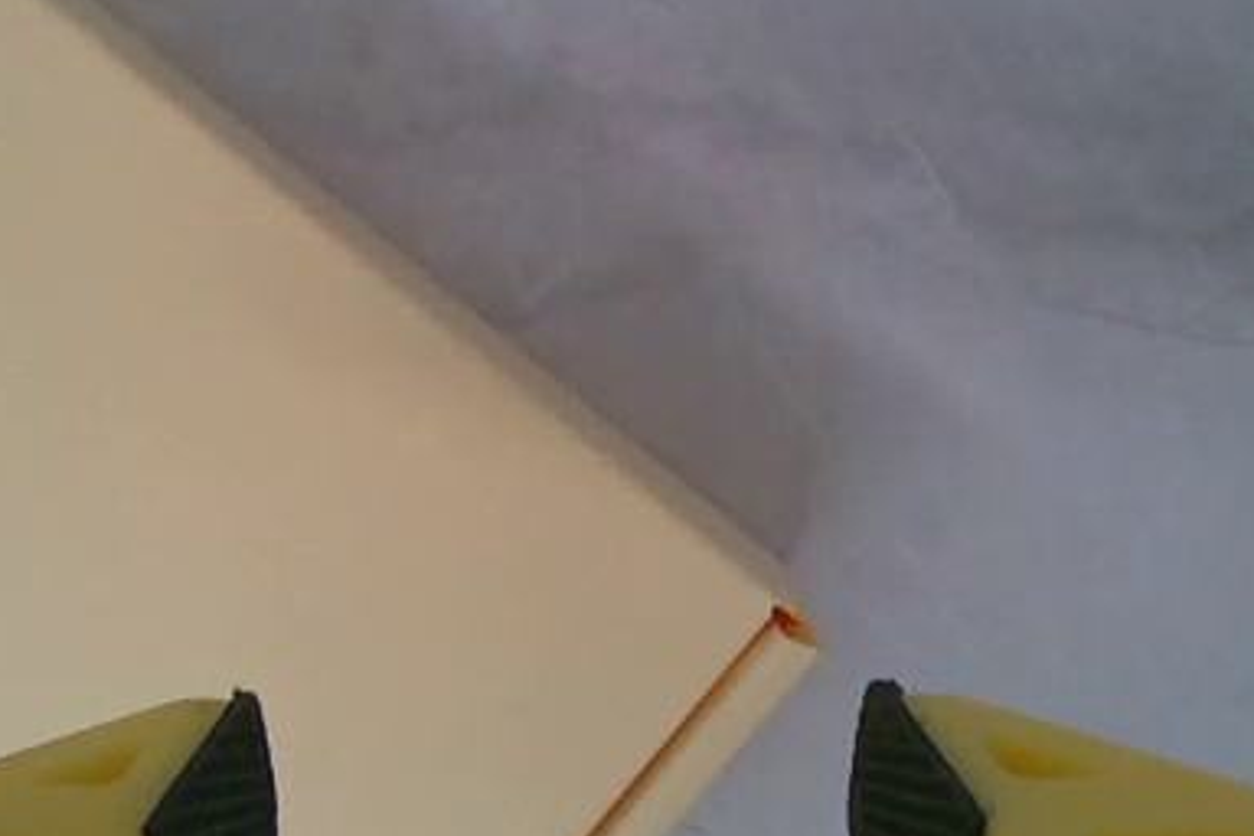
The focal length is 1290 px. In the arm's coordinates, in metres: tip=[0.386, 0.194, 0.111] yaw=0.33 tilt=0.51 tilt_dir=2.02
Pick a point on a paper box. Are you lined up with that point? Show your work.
Paper box: pixel (96, 475)
Where the gripper would land: (591, 607)
Gap right in the image ≈ -0.060 m
Gap up in the image ≈ 0.015 m
Image right, in the arm's axes = (cos(yaw), sin(yaw)) = (cos(0.33), sin(0.33)) = (0.946, 0.324)
Image up, in the arm's axes = (-sin(yaw), cos(yaw)) = (-0.324, 0.946)
Move = gap right · image right + gap up · image up = -0.060 · (0.946, 0.324) + 0.015 · (-0.324, 0.946) = (-0.062, -0.005) m
Goal = tip + move = (0.386, 0.194) + (-0.062, -0.005) = (0.324, 0.189) m
Distance to move = √((-0.062)² + (-0.005)²) = 0.062 m
Lined up (within 0.02 m)? 0.062 ≥ 0.02, so no
